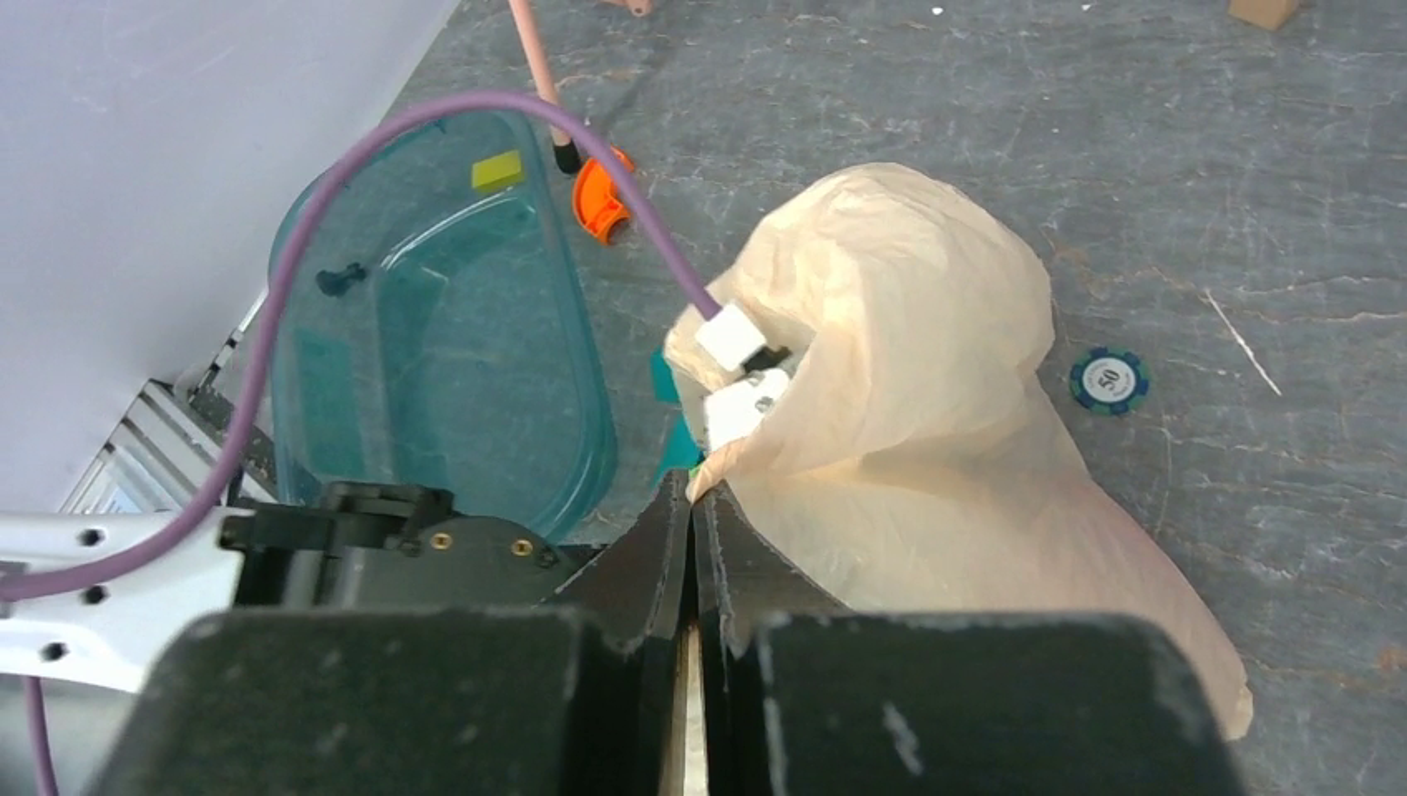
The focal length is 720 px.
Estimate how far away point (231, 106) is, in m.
0.67
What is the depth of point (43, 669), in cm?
21.1
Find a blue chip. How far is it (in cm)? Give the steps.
Position in the image: (1110, 382)
Opposite edges: (1098, 413), (1120, 349)
Span in the image = √((1120 - 1098)² + (413 - 349)²) = 68 px
Actual span ≈ 4.0 cm
Depth = focal length · actual span / span in the image = 720 · 4.0 / 68 = 42.4 cm
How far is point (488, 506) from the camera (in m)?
0.53
